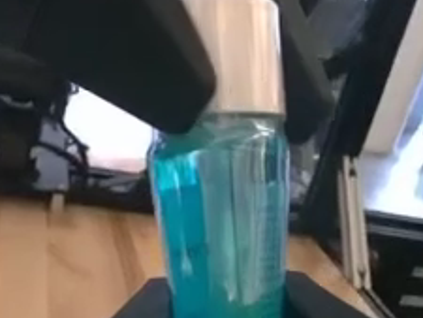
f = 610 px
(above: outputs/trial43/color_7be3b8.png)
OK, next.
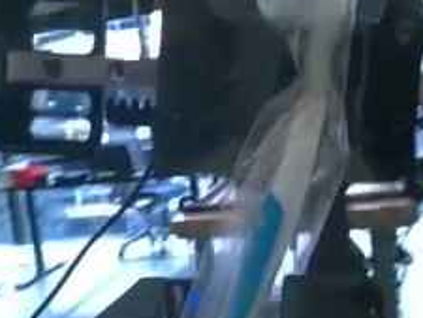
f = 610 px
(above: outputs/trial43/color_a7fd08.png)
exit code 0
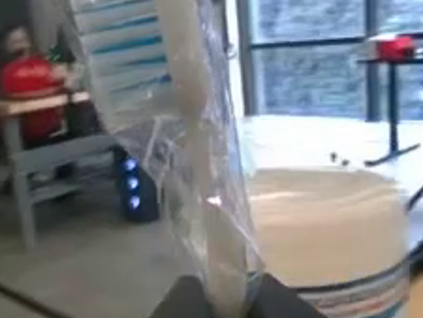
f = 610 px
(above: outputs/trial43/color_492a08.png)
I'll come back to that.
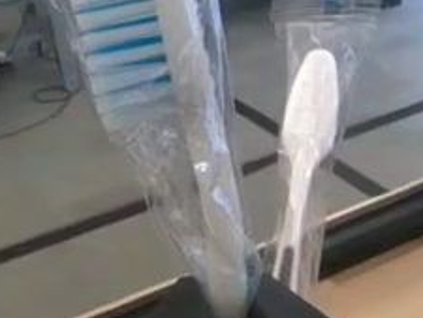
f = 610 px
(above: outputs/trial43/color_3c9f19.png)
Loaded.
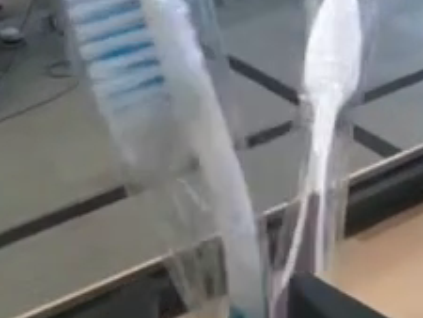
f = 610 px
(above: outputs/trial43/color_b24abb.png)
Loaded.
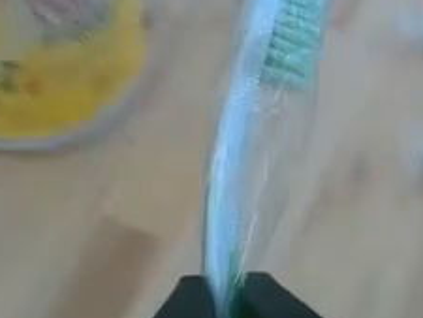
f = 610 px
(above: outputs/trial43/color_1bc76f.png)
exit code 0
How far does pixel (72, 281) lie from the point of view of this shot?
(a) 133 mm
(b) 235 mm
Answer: b
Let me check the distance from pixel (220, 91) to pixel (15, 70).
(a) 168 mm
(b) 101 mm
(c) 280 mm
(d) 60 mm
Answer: b
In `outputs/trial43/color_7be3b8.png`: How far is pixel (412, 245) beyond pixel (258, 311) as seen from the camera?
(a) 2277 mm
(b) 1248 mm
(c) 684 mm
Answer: c
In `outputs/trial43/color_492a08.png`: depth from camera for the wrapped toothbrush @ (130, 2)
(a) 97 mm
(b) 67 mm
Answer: a
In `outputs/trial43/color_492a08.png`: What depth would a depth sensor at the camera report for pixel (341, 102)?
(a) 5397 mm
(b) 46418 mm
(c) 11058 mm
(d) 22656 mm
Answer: a
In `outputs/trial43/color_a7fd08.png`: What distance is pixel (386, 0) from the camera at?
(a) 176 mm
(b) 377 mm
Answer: a
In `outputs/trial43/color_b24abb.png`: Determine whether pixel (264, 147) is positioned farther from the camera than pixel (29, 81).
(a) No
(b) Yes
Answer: a
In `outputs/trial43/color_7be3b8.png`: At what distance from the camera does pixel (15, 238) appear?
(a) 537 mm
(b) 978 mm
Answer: a
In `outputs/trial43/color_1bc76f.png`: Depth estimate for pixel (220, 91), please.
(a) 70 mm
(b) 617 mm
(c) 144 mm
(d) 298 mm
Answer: d
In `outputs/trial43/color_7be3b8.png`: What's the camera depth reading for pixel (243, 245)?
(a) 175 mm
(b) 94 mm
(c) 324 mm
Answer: b
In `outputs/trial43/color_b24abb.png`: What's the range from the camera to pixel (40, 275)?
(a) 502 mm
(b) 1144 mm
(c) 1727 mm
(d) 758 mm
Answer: c
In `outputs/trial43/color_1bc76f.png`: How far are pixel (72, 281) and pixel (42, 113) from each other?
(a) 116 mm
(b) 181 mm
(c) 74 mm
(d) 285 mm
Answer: c
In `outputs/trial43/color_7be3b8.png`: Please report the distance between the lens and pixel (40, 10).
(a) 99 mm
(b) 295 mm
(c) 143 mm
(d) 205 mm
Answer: a
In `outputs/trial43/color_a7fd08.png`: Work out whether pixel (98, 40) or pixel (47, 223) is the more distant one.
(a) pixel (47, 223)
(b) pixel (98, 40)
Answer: a
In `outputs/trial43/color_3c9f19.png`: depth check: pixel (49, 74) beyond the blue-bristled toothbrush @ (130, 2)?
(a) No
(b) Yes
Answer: b
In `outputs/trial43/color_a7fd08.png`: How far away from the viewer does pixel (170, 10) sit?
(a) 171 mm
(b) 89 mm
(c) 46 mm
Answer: a
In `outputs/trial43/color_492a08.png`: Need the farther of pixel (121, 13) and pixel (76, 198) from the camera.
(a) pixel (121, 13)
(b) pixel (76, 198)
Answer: b
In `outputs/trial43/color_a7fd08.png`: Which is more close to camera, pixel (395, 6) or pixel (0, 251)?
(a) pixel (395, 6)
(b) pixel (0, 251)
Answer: a
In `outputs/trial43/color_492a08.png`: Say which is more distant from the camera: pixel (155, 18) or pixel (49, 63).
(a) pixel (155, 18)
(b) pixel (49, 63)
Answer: b
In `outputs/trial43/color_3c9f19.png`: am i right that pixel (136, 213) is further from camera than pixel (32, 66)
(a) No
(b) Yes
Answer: a
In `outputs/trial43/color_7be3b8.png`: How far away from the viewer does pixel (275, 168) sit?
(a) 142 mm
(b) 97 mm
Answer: b
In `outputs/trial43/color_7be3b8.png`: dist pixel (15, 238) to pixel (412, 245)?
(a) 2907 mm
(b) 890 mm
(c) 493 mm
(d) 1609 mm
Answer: c
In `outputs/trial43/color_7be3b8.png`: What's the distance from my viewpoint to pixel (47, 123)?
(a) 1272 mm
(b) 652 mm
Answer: b
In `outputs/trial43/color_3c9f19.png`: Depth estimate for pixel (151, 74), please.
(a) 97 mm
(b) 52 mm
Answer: a
